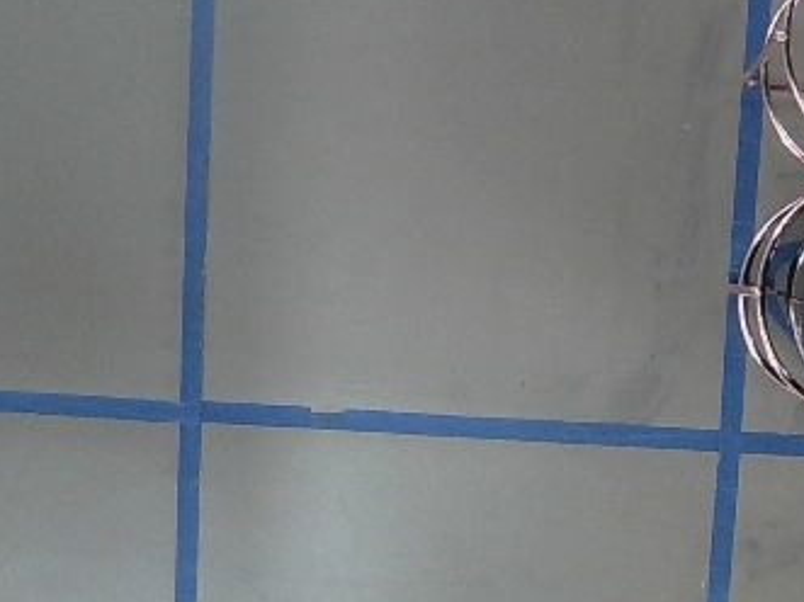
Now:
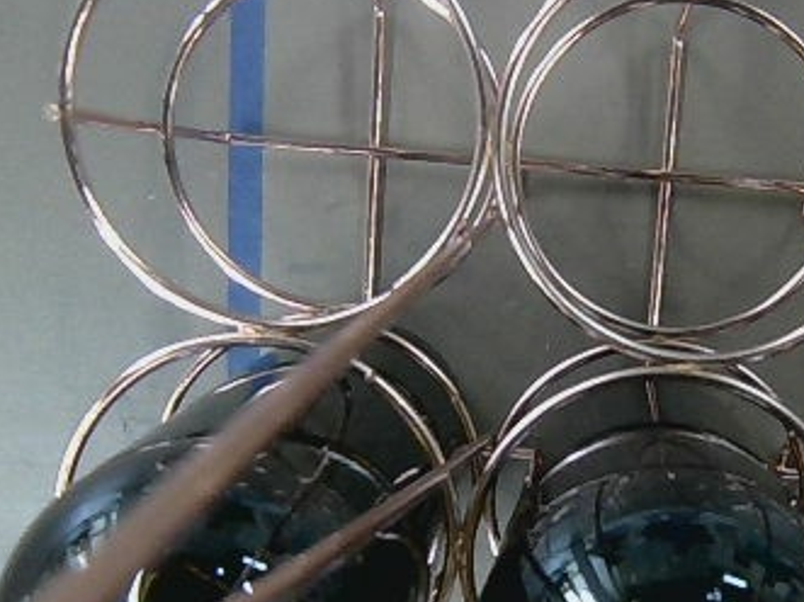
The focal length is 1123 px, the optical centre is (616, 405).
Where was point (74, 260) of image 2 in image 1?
[631, 170]
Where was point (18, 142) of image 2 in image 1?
[599, 88]
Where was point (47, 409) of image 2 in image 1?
[605, 274]
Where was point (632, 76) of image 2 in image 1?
out of view
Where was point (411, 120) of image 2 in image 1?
out of view
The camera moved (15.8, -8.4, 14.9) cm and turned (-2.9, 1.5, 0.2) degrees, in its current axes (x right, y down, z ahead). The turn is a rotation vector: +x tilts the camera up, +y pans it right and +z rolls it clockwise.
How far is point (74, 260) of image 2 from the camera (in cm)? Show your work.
Same point in image 1: (631, 170)
Lens distortion: small
With the camera's turn undone = (631, 170) rotated by (2.9, -1.5, -0.2) degrees = (601, 110)
Disparity in x = 601 - 74 = 527 px
Pixels from centre = 601 - 616 = -15 px
Depth = (focal length * move right - pixels from centre * move ahead) / disparity = (1123 * 15.8 - (-15) * 14.9) / 527 = (17743.4 - (-223.5)) / 527 = 17966.9 / 527 = 34.1 cm
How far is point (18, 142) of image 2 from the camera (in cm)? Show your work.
Same point in image 1: (599, 88)
Lens distortion: small
With the camera's turn undone = (599, 88) rotated by (2.9, -1.5, -0.2) degrees = (568, 26)
Disparity in x = 568 - 18 = 550 px
Pixels from centre = 568 - 616 = -48 px
Depth = (focal length * move right - pixels from centre * move ahead) / disparity = (1123 * 15.8 - (-48) * 14.9) / 550 = (17743.4 - (-715.2)) / 550 = 18458.6 / 550 = 33.6 cm
